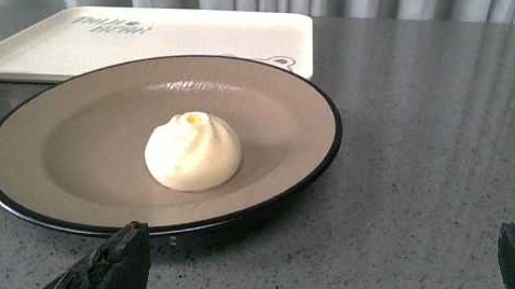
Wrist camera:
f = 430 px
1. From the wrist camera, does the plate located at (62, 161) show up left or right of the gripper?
left
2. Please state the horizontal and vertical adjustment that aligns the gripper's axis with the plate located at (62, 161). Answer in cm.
left 15.0 centimetres, down 8.2 centimetres
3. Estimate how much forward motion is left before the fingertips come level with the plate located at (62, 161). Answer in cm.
15.6 centimetres
